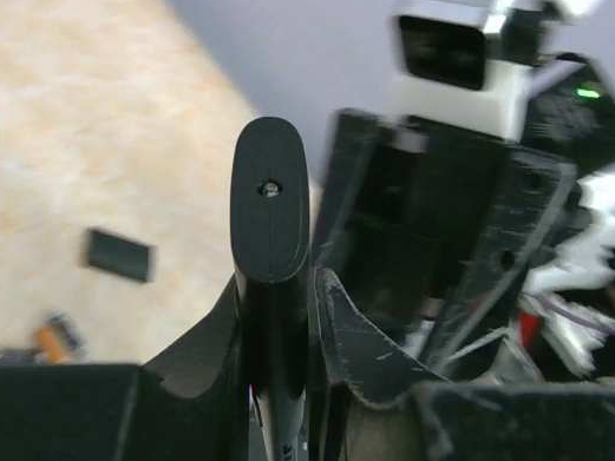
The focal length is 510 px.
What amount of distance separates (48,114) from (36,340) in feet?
0.702

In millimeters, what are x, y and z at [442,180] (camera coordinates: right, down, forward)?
(60, -22, 232)

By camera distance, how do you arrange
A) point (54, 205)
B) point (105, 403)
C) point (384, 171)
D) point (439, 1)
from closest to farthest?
point (105, 403) < point (439, 1) < point (384, 171) < point (54, 205)

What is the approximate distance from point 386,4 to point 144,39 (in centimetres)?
32.2

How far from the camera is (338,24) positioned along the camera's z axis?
0.709 metres

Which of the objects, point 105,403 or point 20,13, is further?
point 20,13

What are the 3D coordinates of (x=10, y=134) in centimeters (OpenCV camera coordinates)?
(-25.5, -8.2, 42.2)

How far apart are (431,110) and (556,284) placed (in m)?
0.355

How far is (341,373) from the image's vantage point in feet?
0.283

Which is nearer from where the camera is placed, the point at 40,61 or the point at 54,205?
the point at 54,205

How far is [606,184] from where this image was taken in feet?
1.317

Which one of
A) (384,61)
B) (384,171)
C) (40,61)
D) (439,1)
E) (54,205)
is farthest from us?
(384,61)

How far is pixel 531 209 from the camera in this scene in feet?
0.676

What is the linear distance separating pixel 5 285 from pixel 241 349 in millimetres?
334

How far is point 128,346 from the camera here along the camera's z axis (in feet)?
1.403

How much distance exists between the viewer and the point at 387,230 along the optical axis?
0.247 m

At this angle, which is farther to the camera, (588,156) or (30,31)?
(30,31)

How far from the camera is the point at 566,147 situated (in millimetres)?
266

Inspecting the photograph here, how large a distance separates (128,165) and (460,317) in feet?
1.336

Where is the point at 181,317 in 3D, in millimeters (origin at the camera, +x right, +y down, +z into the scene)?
(-121, 83, 484)

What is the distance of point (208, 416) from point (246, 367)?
1.94 inches

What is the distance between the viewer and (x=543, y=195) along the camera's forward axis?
205 millimetres

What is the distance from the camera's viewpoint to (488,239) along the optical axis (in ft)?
0.684
